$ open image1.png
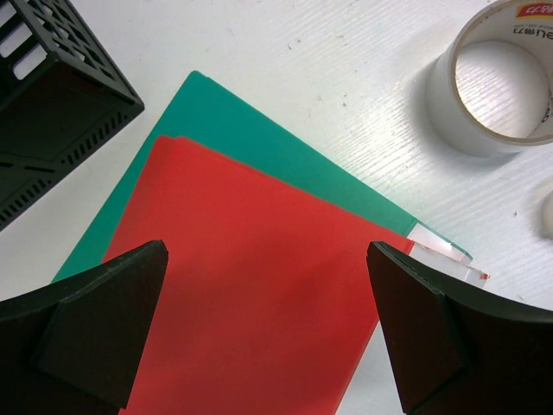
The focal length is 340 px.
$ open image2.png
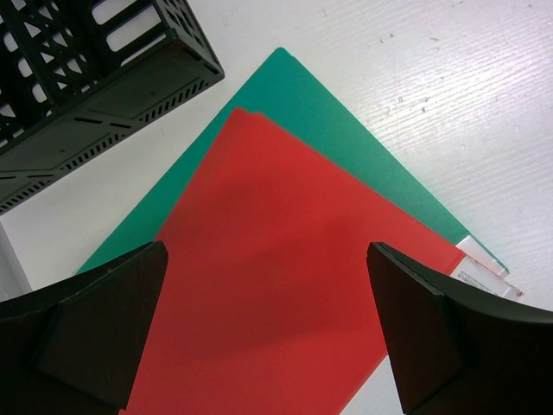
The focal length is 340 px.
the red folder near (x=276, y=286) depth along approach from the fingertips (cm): 4.0
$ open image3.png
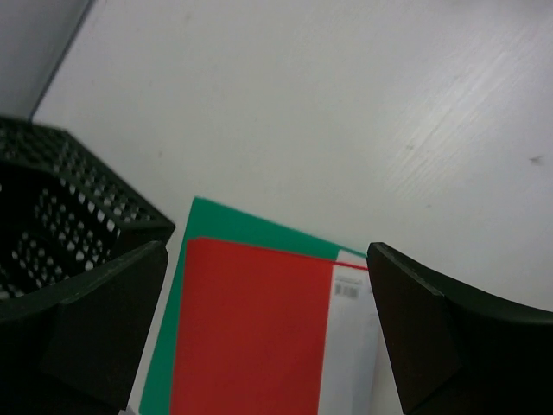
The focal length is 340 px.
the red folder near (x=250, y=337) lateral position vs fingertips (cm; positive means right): -2.6
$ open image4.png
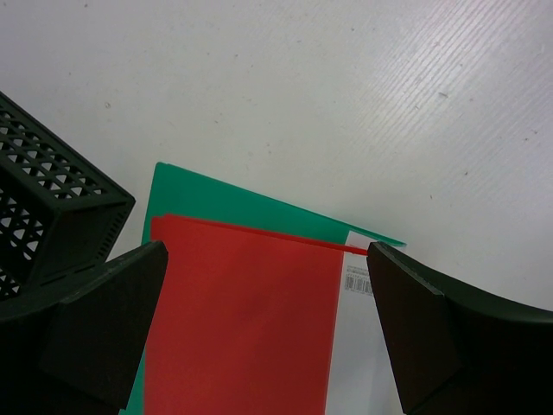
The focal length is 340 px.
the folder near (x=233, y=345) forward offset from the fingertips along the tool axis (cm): 2.1
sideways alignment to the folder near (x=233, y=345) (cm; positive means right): -3.7
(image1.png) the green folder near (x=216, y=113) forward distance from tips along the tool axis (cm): 13.7
